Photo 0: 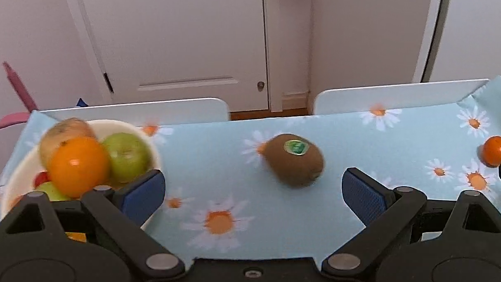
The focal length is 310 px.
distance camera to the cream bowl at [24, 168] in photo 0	293mm.
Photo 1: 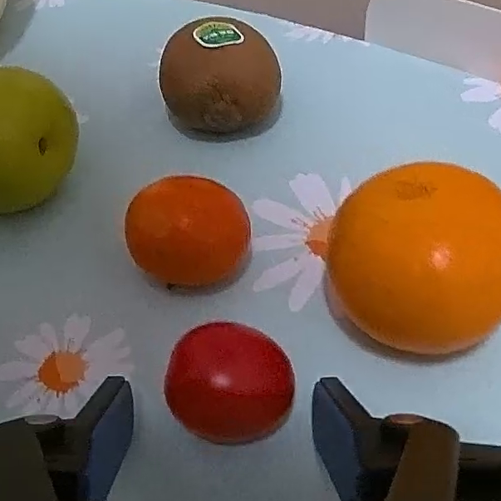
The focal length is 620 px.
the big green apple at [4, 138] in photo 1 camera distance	199mm.
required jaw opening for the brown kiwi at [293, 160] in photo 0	49mm.
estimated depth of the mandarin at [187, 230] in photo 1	182mm.
